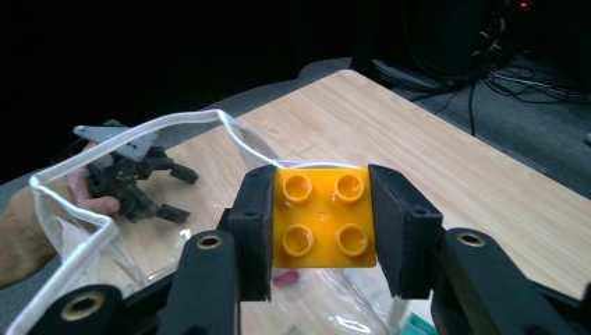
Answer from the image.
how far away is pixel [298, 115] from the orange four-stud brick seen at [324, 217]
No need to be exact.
around 0.49 m
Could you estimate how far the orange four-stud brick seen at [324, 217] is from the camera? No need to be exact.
around 0.10 m
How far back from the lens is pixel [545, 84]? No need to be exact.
around 1.61 m
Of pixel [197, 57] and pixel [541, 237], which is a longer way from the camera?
pixel [197, 57]
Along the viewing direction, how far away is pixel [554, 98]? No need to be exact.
around 1.55 m
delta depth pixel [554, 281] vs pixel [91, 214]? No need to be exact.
around 0.13 m
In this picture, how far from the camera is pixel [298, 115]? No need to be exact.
around 0.57 m
